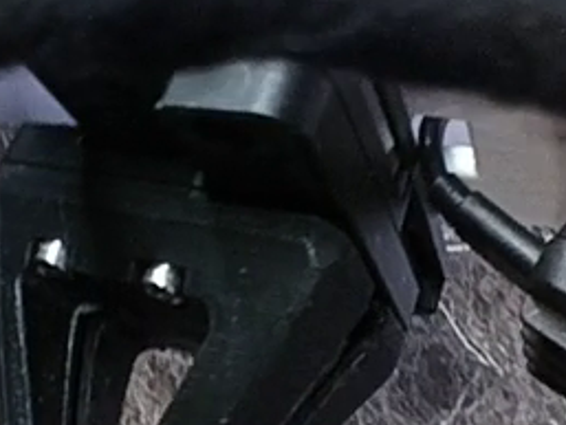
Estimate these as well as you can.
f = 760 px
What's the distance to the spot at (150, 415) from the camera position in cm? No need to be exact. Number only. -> 43
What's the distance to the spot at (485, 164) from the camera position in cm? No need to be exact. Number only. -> 12
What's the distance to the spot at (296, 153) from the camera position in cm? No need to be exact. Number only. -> 9
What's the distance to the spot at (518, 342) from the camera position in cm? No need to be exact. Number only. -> 60
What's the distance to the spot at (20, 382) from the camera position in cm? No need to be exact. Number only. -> 11
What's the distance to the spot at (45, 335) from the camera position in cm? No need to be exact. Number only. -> 12
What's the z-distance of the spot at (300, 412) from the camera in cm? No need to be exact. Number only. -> 12
